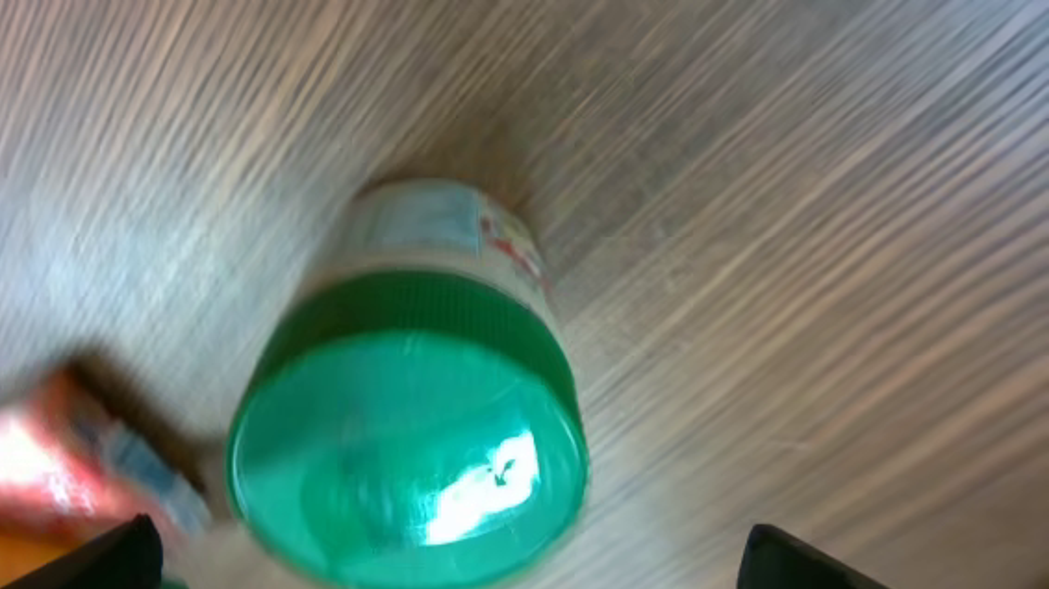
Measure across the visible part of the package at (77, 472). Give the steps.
Actual size ≈ 4.7 cm
Edge pixels: (30, 527), (122, 423)
Apparent size = √((122 − 30)² + (527 − 423)²) = 139 px
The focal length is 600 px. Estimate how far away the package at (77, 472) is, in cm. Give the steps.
Depth = focal length × actual size / apparent size = 600 × 4.7 / 139 = 20.3 cm
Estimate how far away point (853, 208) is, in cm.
16.7
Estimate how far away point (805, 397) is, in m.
0.20
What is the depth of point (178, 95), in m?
0.16
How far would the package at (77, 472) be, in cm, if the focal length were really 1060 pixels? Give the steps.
Depth = focal length × actual size / apparent size = 1060 × 4.7 / 139 = 35.8 cm
